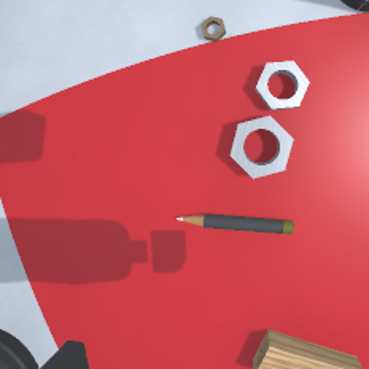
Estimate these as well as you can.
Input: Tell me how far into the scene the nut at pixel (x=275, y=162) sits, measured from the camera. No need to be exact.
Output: 0.25 metres
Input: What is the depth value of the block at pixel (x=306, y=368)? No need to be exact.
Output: 0.26 metres
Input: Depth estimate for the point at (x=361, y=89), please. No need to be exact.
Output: 0.25 metres
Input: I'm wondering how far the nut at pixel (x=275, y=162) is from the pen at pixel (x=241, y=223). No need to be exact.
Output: 0.05 metres
